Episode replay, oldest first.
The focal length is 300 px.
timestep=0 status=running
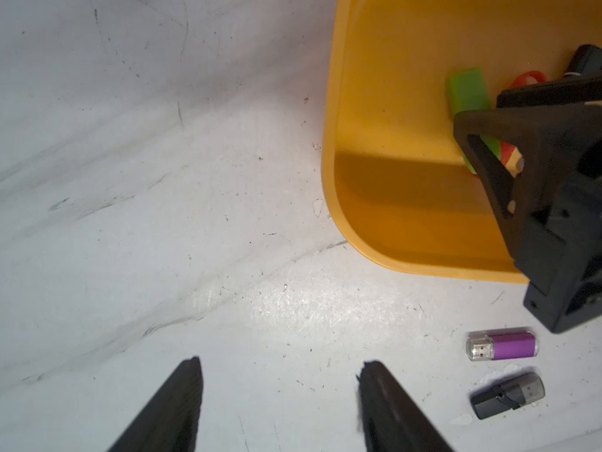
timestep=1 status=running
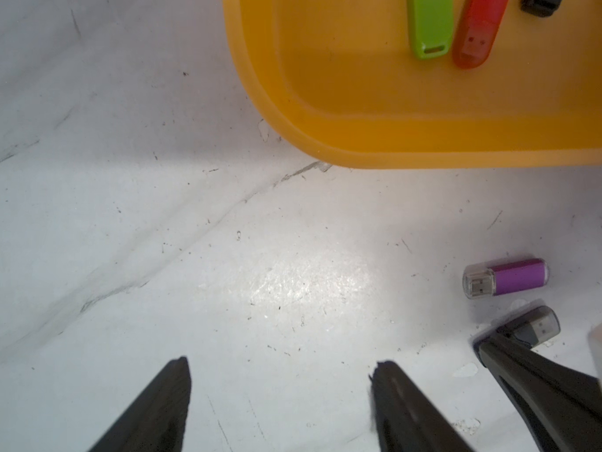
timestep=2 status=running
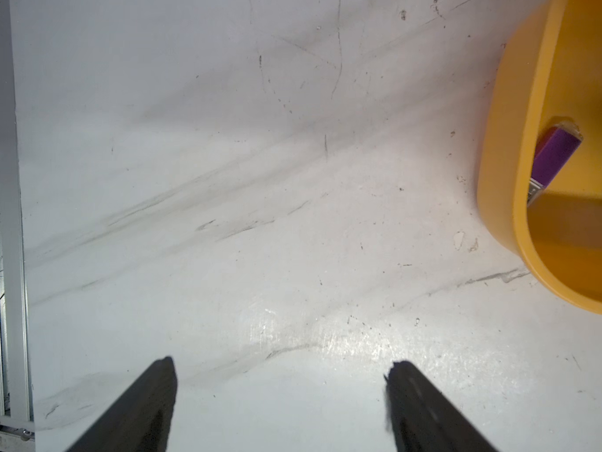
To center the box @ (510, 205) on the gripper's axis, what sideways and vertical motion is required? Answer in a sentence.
The offset is 4.1 inches right and 1.1 inches up.
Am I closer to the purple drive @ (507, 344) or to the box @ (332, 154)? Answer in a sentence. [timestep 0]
Closer one's the box.
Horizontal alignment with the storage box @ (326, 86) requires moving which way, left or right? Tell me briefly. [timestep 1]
My answer: right.
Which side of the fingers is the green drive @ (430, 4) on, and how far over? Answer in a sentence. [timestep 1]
It's 2.7 inches right.
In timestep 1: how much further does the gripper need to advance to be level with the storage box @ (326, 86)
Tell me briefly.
The storage box @ (326, 86): 4.3 inches.
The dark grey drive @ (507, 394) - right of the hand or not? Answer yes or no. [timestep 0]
yes
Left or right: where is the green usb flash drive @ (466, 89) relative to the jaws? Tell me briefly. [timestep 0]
Going by the photo, right.
